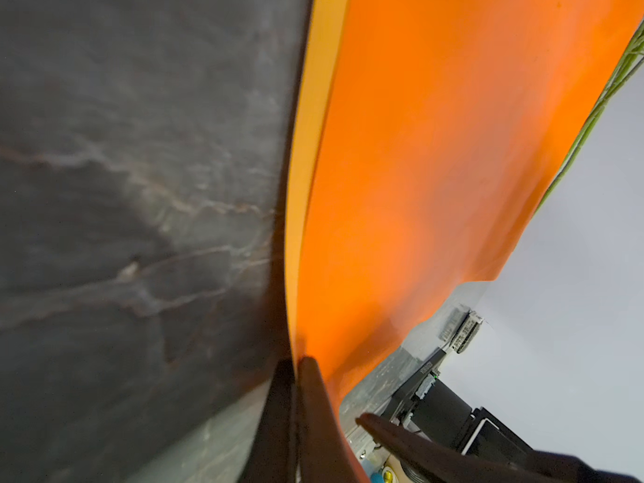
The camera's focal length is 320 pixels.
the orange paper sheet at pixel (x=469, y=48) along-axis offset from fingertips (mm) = 26
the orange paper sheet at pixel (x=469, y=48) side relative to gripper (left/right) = right
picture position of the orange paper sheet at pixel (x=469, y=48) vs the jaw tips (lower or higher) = higher
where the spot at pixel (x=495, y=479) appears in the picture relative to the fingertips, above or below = below
